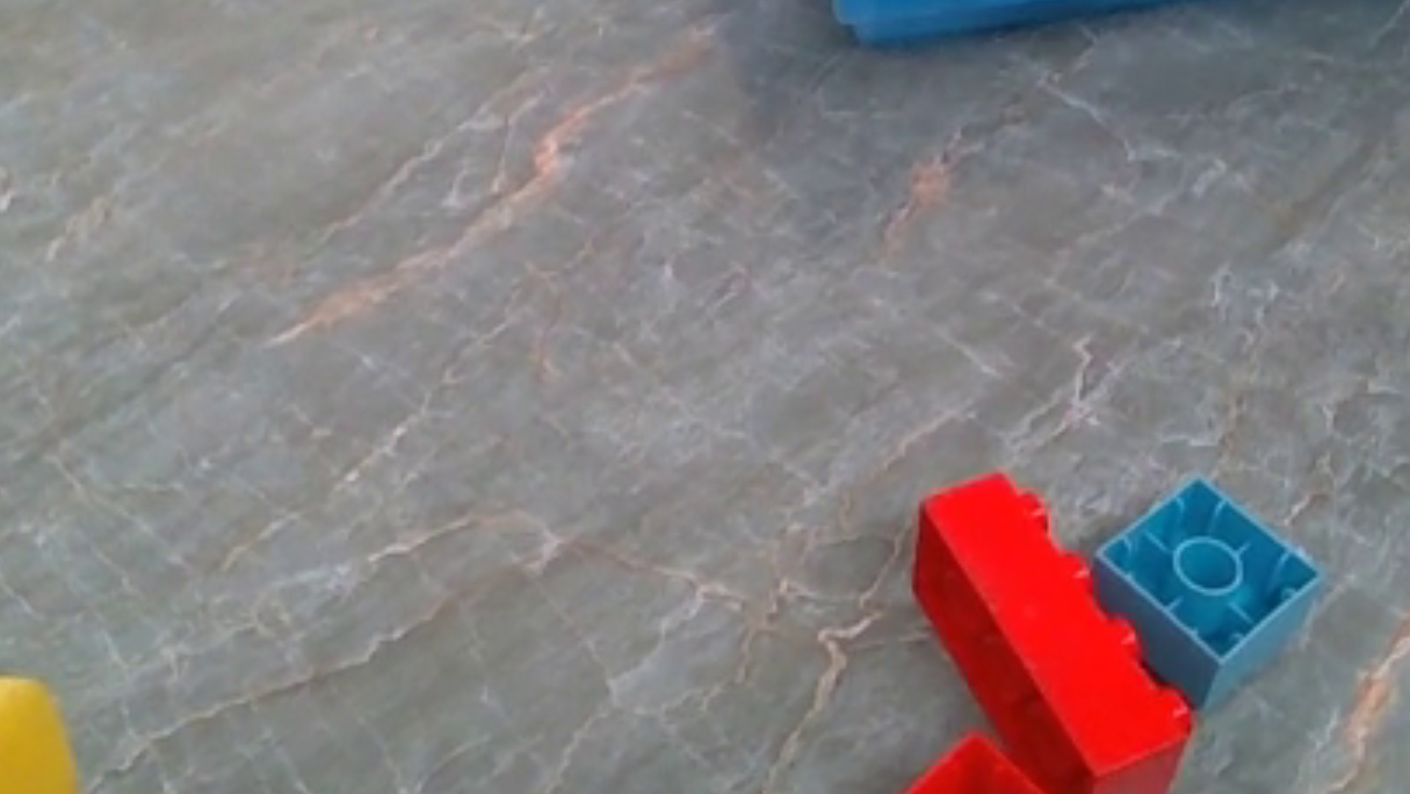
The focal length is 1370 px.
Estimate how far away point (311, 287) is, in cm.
37.2
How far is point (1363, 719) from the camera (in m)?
0.27
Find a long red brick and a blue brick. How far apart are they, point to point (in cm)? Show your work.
Long red brick: at (1042, 649), depth ≈ 24.9 cm
Blue brick: at (1206, 590), depth ≈ 26.4 cm
Gap in the image plane ≈ 3.6 cm
Depth gap = 26.4 − 24.9 = 1.5 cm
Distance = √(gap in the image plane² + depth gap²) = √(3.6² + 1.5²) = 3.9 cm
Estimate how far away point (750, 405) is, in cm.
33.5
